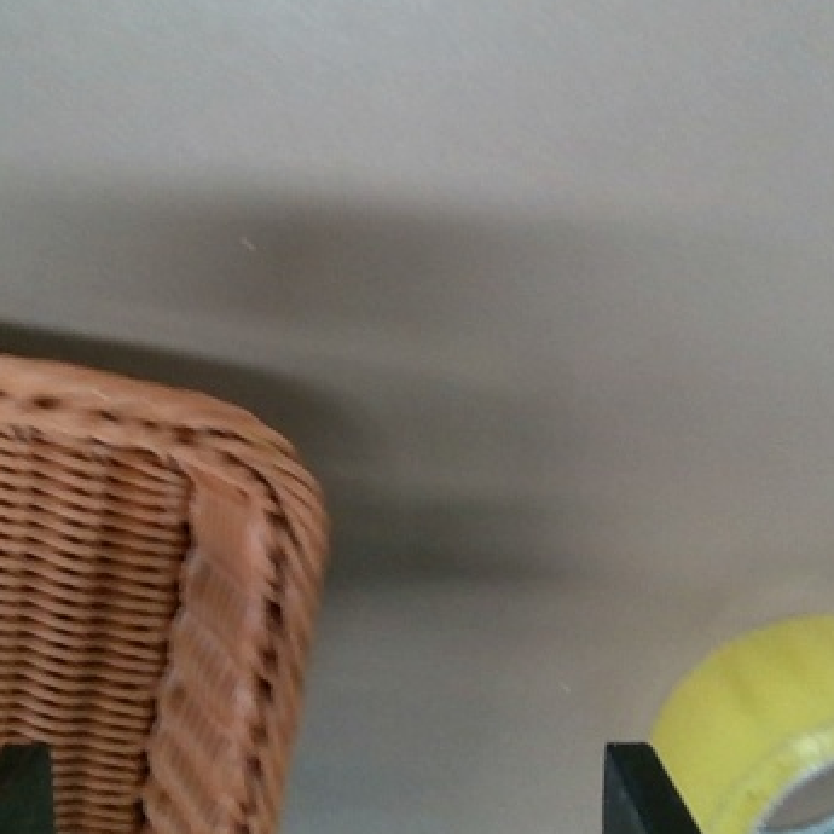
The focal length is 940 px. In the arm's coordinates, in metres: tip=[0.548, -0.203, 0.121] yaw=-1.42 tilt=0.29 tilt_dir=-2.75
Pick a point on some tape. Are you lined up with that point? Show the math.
Tape: at (808, 702)
Where the gripper would land: (326, 571)
Offset right in the image ≈ 0.143 m
Offset up in the image ≈ -0.069 m
Image right, in the arm's axes = (cos(yaw), sin(yaw)) = (cos(-1.42), sin(-1.42)) = (0.150, -0.989)
Image up, in the arm's axes = (-sin(yaw), cos(yaw)) = (0.989, 0.150)
Move = offset right × image right + offset up × image up = 0.143 × (0.150, -0.989) + (-0.069) × (0.989, 0.150) = (-0.047, -0.152) m
Target = tip + move = (0.548, -0.203) + (-0.047, -0.152) = (0.501, -0.355) m
Distance to move = √((-0.047)² + (-0.152)²) = 0.159 m
Lined up (within 0.02 m)? 0.159 ≥ 0.02, so no
